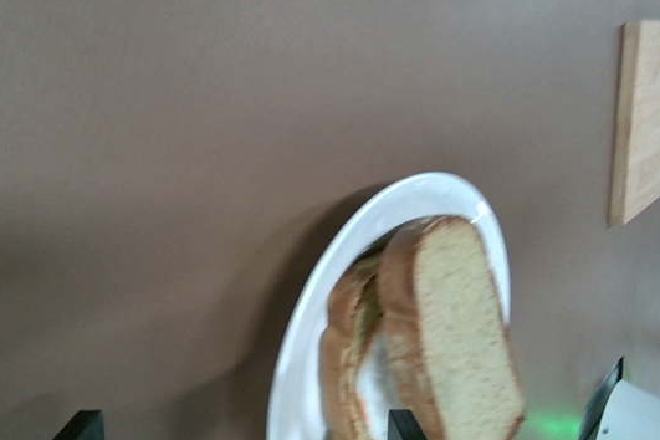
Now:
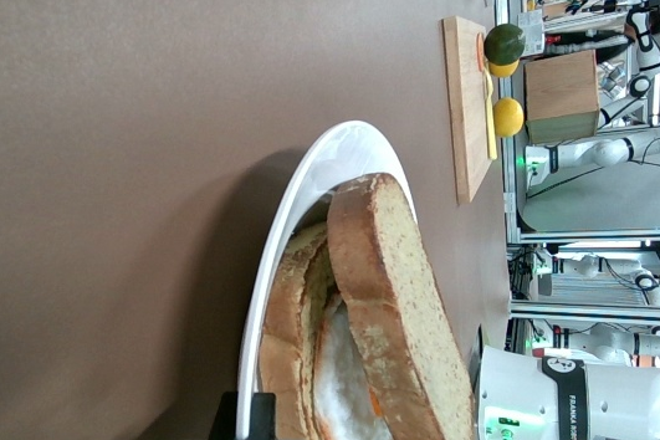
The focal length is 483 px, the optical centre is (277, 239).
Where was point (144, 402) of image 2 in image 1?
[226, 353]
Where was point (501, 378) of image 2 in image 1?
[632, 420]
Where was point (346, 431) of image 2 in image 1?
[376, 410]
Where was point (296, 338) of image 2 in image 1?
[348, 333]
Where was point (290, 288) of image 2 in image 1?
[349, 296]
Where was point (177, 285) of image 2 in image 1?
[262, 278]
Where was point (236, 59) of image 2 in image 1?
[339, 107]
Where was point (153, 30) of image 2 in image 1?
[268, 97]
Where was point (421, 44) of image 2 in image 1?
[580, 58]
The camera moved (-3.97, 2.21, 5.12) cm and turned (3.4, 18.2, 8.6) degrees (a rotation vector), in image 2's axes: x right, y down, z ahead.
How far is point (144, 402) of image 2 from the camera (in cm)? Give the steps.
Match in image 1: (226, 353)
Lens distortion: small
Without the rotation = (226, 353) rotated by (-3.4, -18.2, -8.6) degrees = (81, 414)
Parallax in x = 81 - 144 = -63 px
Pixels from centre = 81 - 277 = -196 px
Depth = (focal length × move right - pixels from centre × move ahead) / parallax = (483 × (-3.97) - (-196) × 5.12) / (-63) = (-1917.51 - (-1003.52)) / (-63) = -913.99 / (-63) = 14.5 cm
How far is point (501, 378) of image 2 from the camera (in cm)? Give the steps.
Match in image 1: (632, 420)
Lens distortion: small
Without the rotation = (632, 420) rotated by (-3.4, -18.2, -8.6) degrees = (460, 384)
Parallax in x = 460 - 501 = -41 px
Pixels from centre = 460 - 277 = 183 px
Depth = (focal length × move right - pixels from centre × move ahead) / parallax = (483 × (-3.97) - 183 × 5.12) / (-41) = (-1917.51 - 936.96) / (-41) = -2854.47 / (-41) = 69.6 cm
